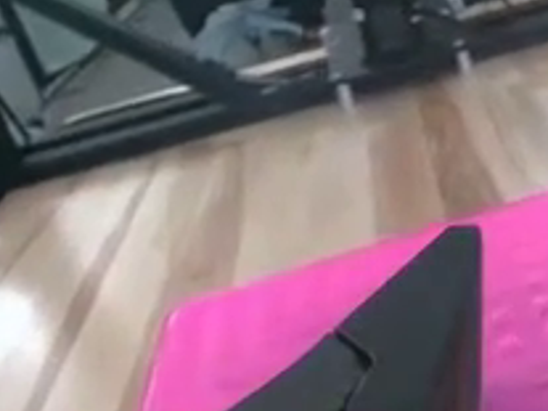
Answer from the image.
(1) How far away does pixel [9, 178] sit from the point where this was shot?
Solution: Approx. 81.8cm.
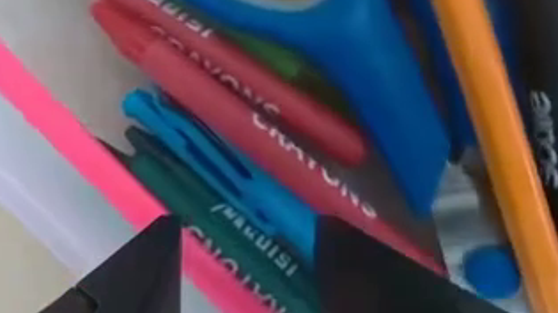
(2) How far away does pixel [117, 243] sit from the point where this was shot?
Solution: Approx. 13.8cm.
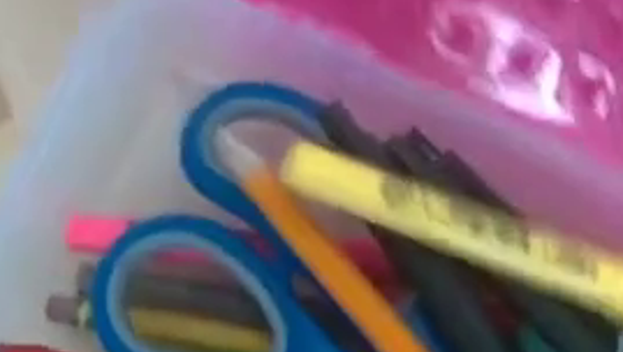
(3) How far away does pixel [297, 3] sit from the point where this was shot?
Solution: Approx. 20.9cm.
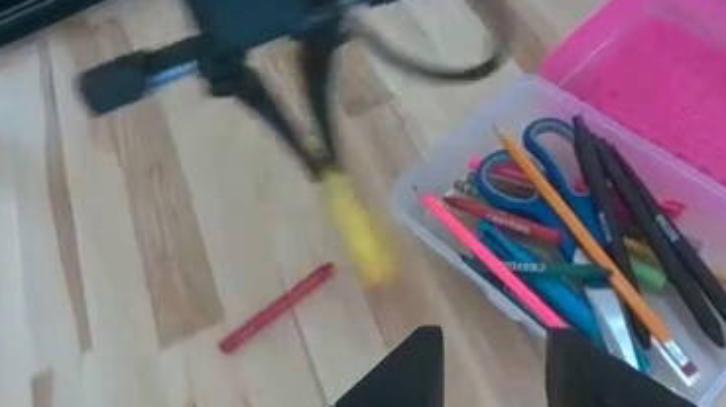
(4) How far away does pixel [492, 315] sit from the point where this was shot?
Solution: Approx. 37.3cm.
